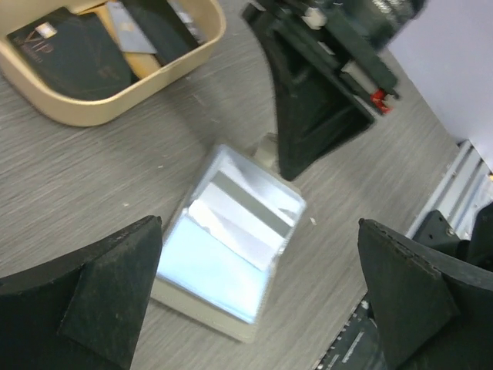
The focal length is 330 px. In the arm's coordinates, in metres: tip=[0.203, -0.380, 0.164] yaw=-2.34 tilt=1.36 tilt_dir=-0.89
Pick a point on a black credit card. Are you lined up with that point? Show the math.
Black credit card: at (66, 46)
Spot straight below the gripper: (177, 276)
Offset right in the image ≈ -0.113 m
Offset up in the image ≈ 0.172 m
Image right, in the arm's axes = (cos(yaw), sin(yaw)) = (cos(-2.34), sin(-2.34)) = (-0.696, -0.718)
Image up, in the arm's axes = (-sin(yaw), cos(yaw)) = (0.718, -0.696)
Move = offset right × image right + offset up × image up = -0.113 × (-0.696, -0.718) + 0.172 × (0.718, -0.696) = (0.202, -0.039) m
Target = tip + move = (0.203, -0.380) + (0.202, -0.039) = (0.405, -0.419) m
Distance to move = √(0.202² + (-0.039)²) = 0.206 m
Lined up (within 0.02 m)? 0.206 ≥ 0.02, so no
